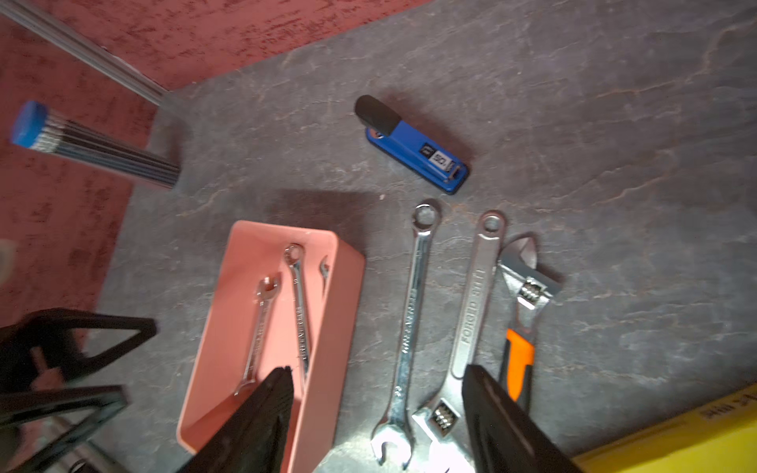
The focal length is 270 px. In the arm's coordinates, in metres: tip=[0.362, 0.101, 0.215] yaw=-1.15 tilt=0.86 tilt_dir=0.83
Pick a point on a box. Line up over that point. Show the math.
Box: pixel (336, 319)
Where the gripper would land: (458, 344)
Offset right in the picture ~ -0.112 m
Offset up in the picture ~ 0.021 m
Picture right, in the arm's axes = (cos(yaw), sin(yaw)) = (cos(-1.15), sin(-1.15)) = (0.408, -0.913)
Picture up, in the arm's axes = (-sin(yaw), cos(yaw)) = (0.913, 0.408)
Move = offset right * picture right + offset up * picture up = -0.112 * (0.408, -0.913) + 0.021 * (0.913, 0.408) = (-0.027, 0.111) m
Target = tip + move = (0.362, 0.101) + (-0.027, 0.111) = (0.335, 0.212) m
Length of the move = sqrt((-0.027)**2 + 0.111**2) = 0.114 m
Lined up to begin with (within 0.02 m)? 0.114 >= 0.02, so no
